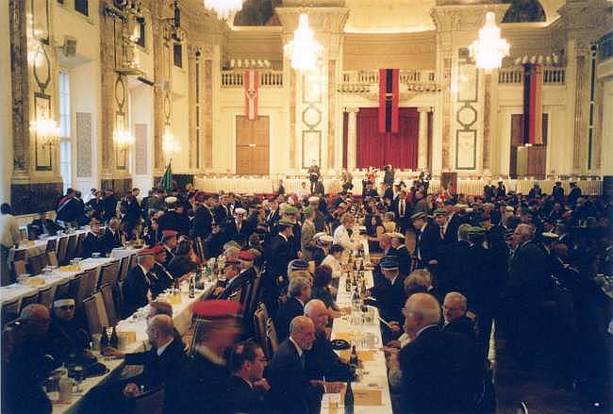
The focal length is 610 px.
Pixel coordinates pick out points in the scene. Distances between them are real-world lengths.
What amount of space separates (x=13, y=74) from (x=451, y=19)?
17.3 m

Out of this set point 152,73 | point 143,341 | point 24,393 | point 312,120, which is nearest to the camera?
point 24,393

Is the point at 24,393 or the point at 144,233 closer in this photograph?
the point at 24,393

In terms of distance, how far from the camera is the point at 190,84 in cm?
2405

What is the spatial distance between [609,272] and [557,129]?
59.7ft

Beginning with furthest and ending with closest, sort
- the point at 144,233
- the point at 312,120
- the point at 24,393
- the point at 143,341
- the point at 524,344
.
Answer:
the point at 312,120 → the point at 144,233 → the point at 524,344 → the point at 143,341 → the point at 24,393

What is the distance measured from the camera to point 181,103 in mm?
23781

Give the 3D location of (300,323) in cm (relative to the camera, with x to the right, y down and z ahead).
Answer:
(-4, 79, 409)

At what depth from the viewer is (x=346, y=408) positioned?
3.96 metres

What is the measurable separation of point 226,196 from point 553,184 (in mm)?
13856

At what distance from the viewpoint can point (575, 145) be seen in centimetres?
2377

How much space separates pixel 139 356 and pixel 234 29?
24475 mm

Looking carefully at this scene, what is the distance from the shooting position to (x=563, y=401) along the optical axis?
19.4ft

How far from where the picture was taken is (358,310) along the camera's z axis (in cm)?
628

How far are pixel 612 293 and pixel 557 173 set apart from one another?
1903 centimetres

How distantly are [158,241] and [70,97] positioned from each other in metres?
6.09

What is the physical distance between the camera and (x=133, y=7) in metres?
16.9

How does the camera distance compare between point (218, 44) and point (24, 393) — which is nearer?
point (24, 393)

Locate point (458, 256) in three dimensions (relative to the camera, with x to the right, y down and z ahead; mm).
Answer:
(1822, 598, 7273)

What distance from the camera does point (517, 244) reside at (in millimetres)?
7652

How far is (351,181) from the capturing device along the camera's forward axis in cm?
2205

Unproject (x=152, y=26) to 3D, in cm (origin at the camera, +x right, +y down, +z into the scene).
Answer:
(-487, -569, 1920)

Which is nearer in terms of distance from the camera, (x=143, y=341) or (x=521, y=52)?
(x=143, y=341)
